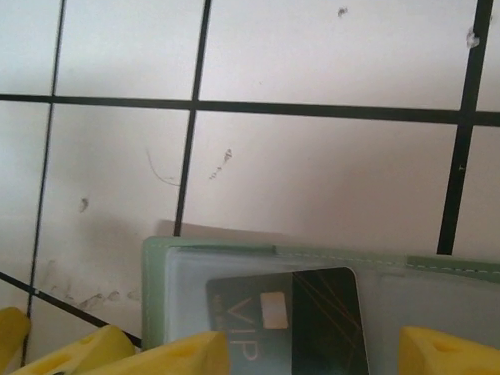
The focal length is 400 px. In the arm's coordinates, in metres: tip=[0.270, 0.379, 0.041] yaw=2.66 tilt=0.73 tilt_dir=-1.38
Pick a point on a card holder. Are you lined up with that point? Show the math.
Card holder: pixel (383, 262)
Spot straight below the gripper: (351, 330)
Error right in the image ≈ 0.009 m
Error up in the image ≈ 0.019 m
Image right, in the arm's axes = (cos(yaw), sin(yaw)) = (cos(2.66), sin(2.66)) = (-0.886, 0.463)
Image up, in the arm's axes = (-sin(yaw), cos(yaw)) = (-0.463, -0.886)
Move = error right × image right + error up × image up = 0.009 × (-0.886, 0.463) + 0.019 × (-0.463, -0.886) = (-0.017, -0.013) m
New position = tip + move = (0.270, 0.379) + (-0.017, -0.013) = (0.253, 0.366) m
Length of the move = √((-0.017)² + (-0.013)²) = 0.021 m
Lined up (within 0.02 m)? 0.021 ≥ 0.02, so no
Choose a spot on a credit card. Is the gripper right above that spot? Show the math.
Credit card: pixel (298, 326)
Spot straight below the gripper: (351, 330)
Error right in the image ≈ -0.016 m
Error up in the image ≈ 0.001 m
Image right, in the arm's axes = (cos(yaw), sin(yaw)) = (cos(2.66), sin(2.66)) = (-0.886, 0.463)
Image up, in the arm's axes = (-sin(yaw), cos(yaw)) = (-0.463, -0.886)
Move = error right × image right + error up × image up = -0.016 × (-0.886, 0.463) + 0.001 × (-0.463, -0.886) = (0.014, -0.008) m
New position = tip + move = (0.270, 0.379) + (0.014, -0.008) = (0.284, 0.371) m
Length of the move = √(0.014² + (-0.008)²) = 0.016 m
Lined up (within 0.02 m)? 0.016 < 0.02, so yes
